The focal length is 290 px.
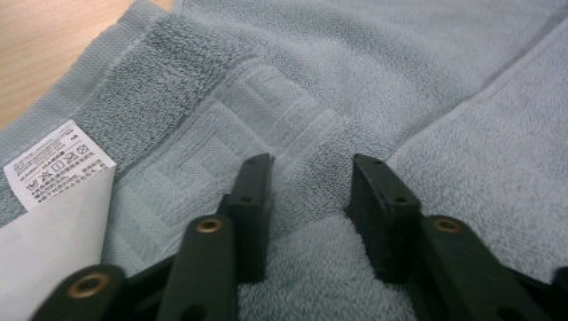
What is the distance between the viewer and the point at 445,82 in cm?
14.7

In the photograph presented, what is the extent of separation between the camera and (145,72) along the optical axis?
126 mm

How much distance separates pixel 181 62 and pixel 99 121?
0.042 metres

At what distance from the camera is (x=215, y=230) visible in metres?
0.068

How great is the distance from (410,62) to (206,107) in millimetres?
110

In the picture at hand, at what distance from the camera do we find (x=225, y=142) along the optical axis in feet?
0.374

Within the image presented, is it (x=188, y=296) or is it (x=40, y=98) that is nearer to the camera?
(x=188, y=296)

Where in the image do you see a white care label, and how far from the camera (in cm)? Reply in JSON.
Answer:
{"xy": [58, 163], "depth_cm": 10.0}

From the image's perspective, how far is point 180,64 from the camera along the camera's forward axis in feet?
0.419

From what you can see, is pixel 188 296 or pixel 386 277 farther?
pixel 386 277

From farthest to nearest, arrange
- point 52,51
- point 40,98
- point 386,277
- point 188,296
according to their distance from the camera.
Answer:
1. point 52,51
2. point 40,98
3. point 386,277
4. point 188,296

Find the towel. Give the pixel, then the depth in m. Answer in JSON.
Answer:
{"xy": [375, 80], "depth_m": 0.146}

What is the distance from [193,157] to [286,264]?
0.170 ft

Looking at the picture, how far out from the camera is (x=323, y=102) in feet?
0.420

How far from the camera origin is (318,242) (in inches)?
3.61

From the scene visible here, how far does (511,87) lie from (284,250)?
145 mm

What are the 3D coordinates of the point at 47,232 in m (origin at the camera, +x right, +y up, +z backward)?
(-0.070, -0.021, -0.085)

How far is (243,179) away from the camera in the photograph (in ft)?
0.283

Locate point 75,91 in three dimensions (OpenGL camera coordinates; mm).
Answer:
(-89, 29, -122)
